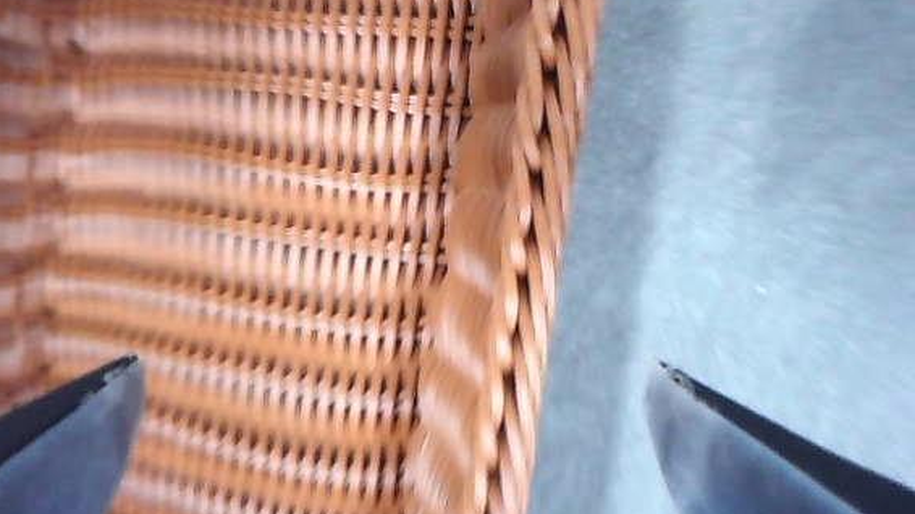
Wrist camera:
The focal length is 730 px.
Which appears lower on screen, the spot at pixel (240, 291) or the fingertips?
the fingertips

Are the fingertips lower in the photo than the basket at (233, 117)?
yes

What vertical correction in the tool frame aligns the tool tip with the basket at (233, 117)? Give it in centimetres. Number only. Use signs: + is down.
-2.6

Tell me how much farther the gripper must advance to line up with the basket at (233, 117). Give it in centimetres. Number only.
10.6

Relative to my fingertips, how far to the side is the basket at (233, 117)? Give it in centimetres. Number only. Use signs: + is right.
-5.4

